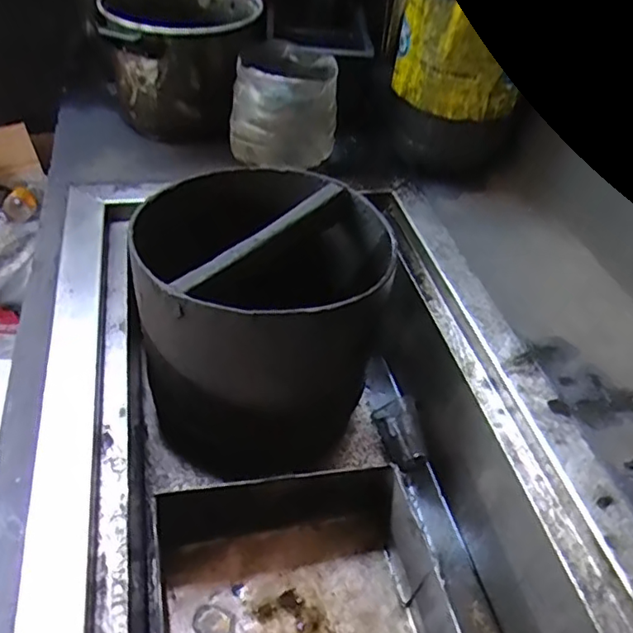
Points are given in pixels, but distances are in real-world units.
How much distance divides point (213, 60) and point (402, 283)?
1.446ft

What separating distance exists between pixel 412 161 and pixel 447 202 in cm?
8.8

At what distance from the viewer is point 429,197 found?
92.2cm

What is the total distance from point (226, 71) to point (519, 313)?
0.571 m

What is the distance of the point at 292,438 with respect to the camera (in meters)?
0.743

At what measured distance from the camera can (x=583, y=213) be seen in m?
0.867

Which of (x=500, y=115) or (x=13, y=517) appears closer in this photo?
(x=13, y=517)

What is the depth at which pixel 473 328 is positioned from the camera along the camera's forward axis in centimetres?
72.4

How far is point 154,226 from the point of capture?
0.692 meters

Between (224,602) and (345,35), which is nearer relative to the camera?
(224,602)

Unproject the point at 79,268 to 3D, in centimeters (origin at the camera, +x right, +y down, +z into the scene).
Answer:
(-29.3, -6.0, 72.8)

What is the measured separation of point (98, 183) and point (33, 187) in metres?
0.547

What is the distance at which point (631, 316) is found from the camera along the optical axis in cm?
74.0

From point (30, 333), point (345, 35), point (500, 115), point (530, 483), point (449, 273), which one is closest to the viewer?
point (530, 483)

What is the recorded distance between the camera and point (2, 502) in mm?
500

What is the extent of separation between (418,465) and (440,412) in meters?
0.083

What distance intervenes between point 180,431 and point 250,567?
0.640 feet

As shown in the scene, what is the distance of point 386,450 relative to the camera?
32.78 inches

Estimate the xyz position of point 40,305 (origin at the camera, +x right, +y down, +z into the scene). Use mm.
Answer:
(-322, -13, 687)

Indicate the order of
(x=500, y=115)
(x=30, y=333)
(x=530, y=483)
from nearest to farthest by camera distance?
1. (x=530, y=483)
2. (x=30, y=333)
3. (x=500, y=115)

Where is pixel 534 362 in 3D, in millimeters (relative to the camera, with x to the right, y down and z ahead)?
(253, 53, 682)

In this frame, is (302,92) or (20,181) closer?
(302,92)

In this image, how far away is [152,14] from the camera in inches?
34.87
